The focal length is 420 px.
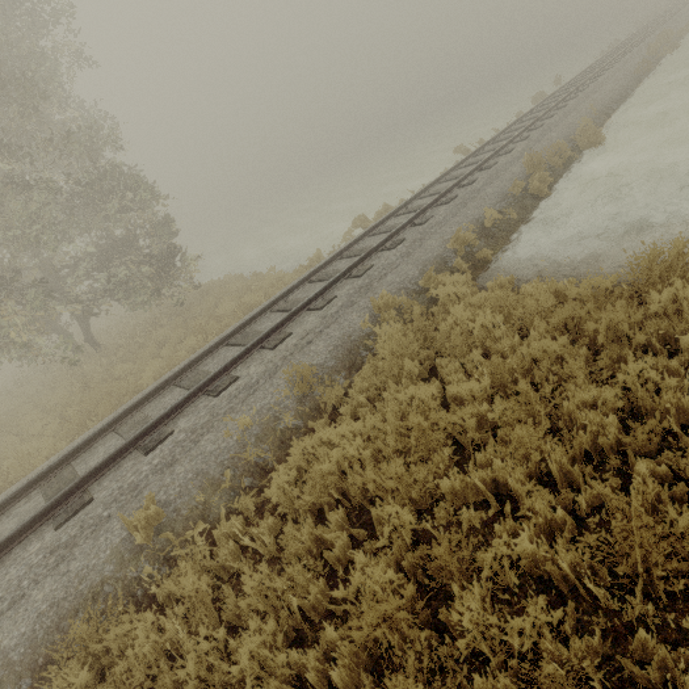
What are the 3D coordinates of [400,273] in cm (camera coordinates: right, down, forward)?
(122, -158, 910)

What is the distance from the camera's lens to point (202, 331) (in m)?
12.3

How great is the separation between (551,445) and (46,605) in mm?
5808

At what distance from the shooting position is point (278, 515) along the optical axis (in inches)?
210

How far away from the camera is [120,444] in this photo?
754 centimetres

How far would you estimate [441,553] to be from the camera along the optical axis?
3392 mm

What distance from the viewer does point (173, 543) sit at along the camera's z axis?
498 centimetres

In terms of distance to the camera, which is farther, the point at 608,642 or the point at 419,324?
the point at 419,324

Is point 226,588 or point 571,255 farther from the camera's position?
point 571,255

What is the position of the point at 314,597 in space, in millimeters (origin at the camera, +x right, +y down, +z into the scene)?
(-277, 2267, 3939)

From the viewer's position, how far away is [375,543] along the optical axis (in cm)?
432

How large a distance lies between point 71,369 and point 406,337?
45.0 feet

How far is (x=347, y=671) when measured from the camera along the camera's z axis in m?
3.27

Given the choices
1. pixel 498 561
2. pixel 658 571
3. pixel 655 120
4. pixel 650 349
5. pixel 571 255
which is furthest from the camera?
pixel 655 120

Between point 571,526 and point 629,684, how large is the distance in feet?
3.32

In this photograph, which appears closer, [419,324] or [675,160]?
[419,324]

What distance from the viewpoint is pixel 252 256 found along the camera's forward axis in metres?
25.0

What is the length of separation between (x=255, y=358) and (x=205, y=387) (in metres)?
1.05

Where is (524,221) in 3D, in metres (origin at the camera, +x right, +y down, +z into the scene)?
(4.35, -3.02, 10.03)

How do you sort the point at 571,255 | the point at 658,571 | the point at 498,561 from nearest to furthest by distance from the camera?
the point at 658,571, the point at 498,561, the point at 571,255

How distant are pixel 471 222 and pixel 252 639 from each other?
30.7 ft
